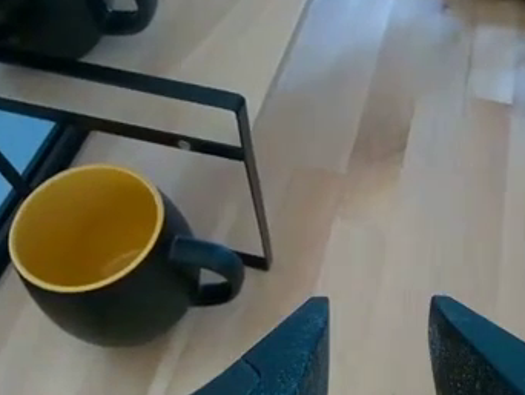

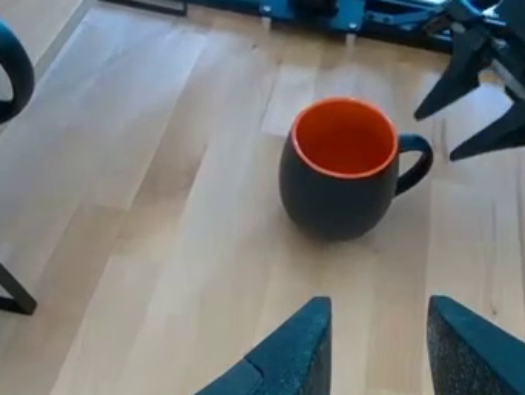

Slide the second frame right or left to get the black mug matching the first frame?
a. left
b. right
a.
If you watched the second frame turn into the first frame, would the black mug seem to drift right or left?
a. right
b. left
b.
